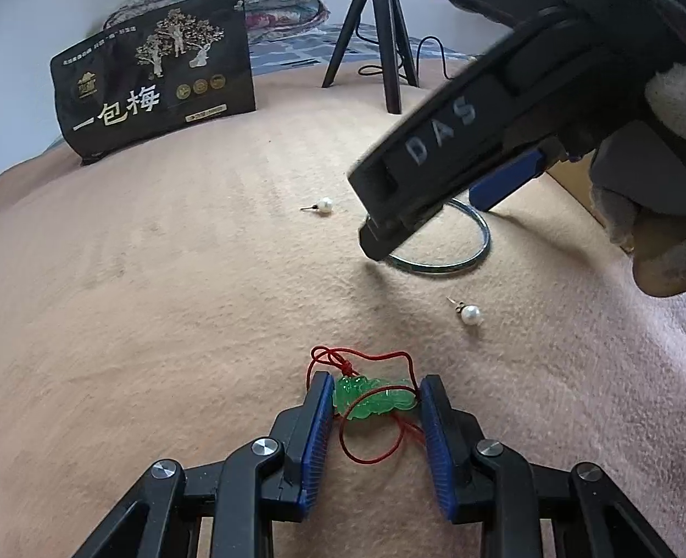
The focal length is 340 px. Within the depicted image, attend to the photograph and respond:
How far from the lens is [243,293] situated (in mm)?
157

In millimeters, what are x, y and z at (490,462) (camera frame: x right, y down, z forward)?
(33, 42, 64)

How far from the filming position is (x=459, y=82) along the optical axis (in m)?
0.07

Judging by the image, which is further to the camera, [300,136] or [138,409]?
[300,136]

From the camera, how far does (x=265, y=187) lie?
0.720 ft

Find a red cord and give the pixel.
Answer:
[372,448]

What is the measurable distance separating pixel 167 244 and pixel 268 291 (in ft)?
0.27

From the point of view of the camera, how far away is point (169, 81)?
284mm

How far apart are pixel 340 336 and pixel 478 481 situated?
0.284 ft

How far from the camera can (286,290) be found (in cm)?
15.7

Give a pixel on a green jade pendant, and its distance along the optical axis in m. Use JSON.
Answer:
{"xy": [372, 397], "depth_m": 0.115}

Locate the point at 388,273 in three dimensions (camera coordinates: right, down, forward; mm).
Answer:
(22, -3, 162)

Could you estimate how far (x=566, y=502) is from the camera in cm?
5.1

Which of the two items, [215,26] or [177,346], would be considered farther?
[215,26]

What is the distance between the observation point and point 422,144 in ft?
0.29

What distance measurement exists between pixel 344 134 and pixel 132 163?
0.21 m

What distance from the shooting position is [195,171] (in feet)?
0.80

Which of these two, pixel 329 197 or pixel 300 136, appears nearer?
pixel 329 197

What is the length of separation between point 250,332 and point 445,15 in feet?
6.27
